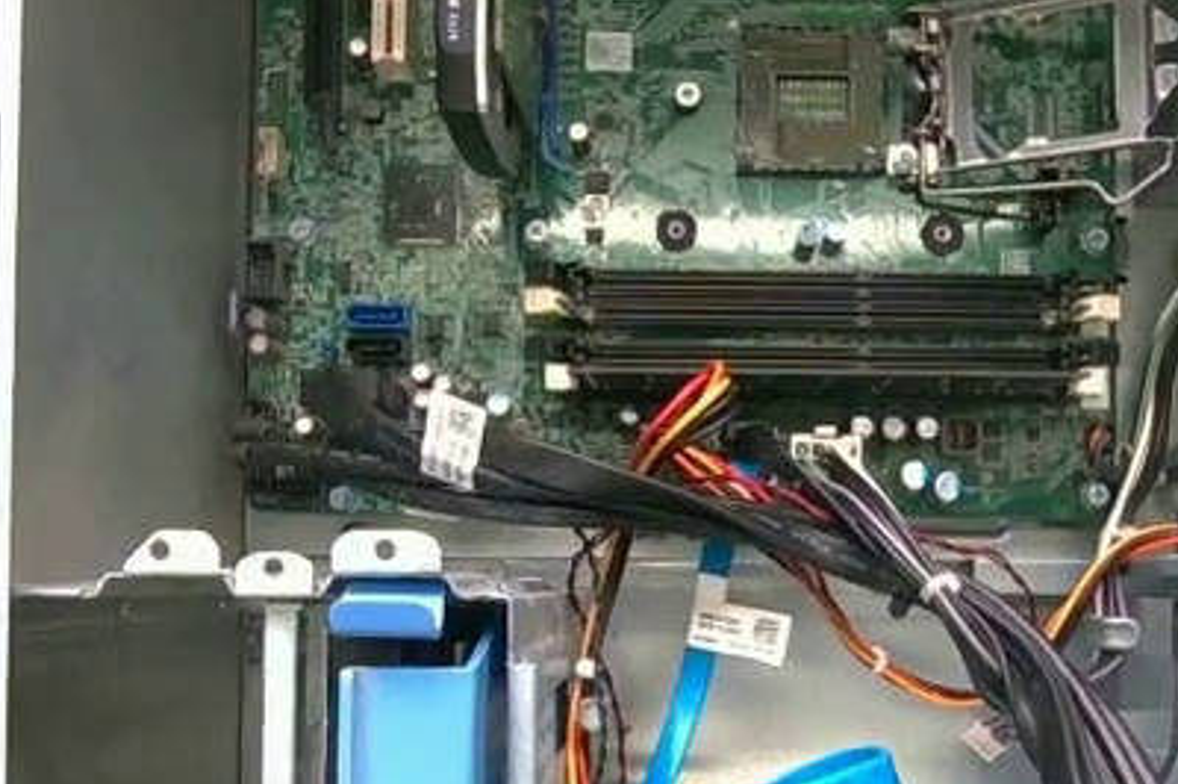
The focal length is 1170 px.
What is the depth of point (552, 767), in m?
0.236
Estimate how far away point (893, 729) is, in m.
0.342
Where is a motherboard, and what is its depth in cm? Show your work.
Position in the image: (637, 107)
Opposite edges: (257, 144), (1128, 179)
Apparent size = √((1128 - 257)² + (179 - 144)²) = 872 px
True size ≈ 23.9 cm
Distance = focal length × true size / apparent size = 1170 × 23.9 / 872 = 32.1 cm
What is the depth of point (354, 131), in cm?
32.8
